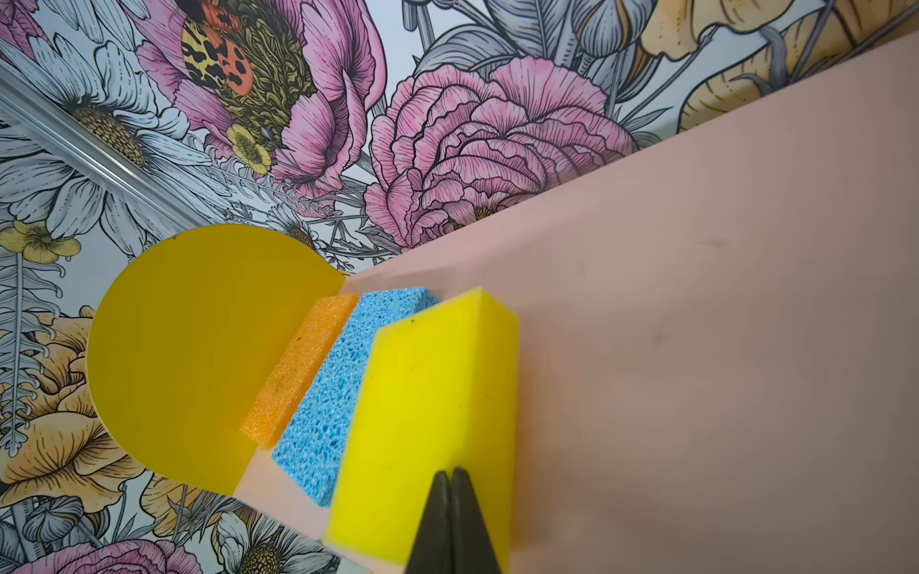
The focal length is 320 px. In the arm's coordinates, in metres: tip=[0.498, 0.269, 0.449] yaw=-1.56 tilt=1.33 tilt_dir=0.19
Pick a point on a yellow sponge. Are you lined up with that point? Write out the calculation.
Yellow sponge: pixel (435, 415)
Going straight down, the gripper lands at: (500, 515)
Offset right in the image: about -0.006 m
Offset up in the image: about 0.024 m
Image right, in the arm's axes = (cos(yaw), sin(yaw)) = (cos(-1.56), sin(-1.56)) = (0.011, -1.000)
Image up, in the arm's axes = (-sin(yaw), cos(yaw)) = (1.000, 0.011)
Move = offset right * image right + offset up * image up = -0.006 * (0.011, -1.000) + 0.024 * (1.000, 0.011) = (0.024, 0.006) m
Target = tip + move = (0.498, 0.269) + (0.024, 0.006) = (0.522, 0.275) m
Distance to move = sqrt(0.024^2 + 0.006^2) = 0.025 m
Lined up (within 0.02 m)? 0.025 >= 0.02, so no
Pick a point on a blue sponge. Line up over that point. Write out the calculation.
Blue sponge: pixel (308, 453)
Going straight down, the gripper lands at: (500, 515)
Offset right in the image: about -0.108 m
Offset up in the image: about 0.042 m
Image right, in the arm's axes = (cos(yaw), sin(yaw)) = (cos(-1.56), sin(-1.56)) = (0.011, -1.000)
Image up, in the arm's axes = (-sin(yaw), cos(yaw)) = (1.000, 0.011)
Move = offset right * image right + offset up * image up = -0.108 * (0.011, -1.000) + 0.042 * (1.000, 0.011) = (0.041, 0.108) m
Target = tip + move = (0.498, 0.269) + (0.041, 0.108) = (0.539, 0.377) m
Distance to move = sqrt(0.041^2 + 0.108^2) = 0.116 m
Already lined up (within 0.02 m)? 0.116 >= 0.02, so no
